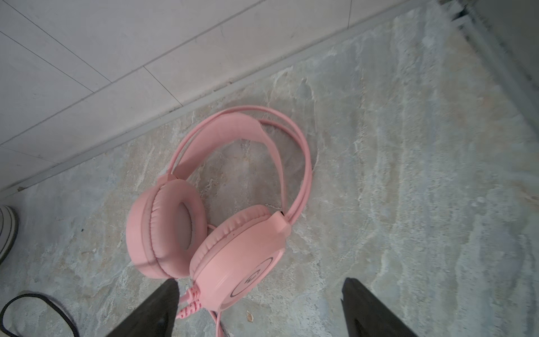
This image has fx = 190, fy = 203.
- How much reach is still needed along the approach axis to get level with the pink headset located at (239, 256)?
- 5.0 centimetres.
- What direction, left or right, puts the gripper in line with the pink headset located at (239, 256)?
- Left.
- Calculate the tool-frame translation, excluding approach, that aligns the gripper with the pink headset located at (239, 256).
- Left 1.5 centimetres / down 3.2 centimetres.
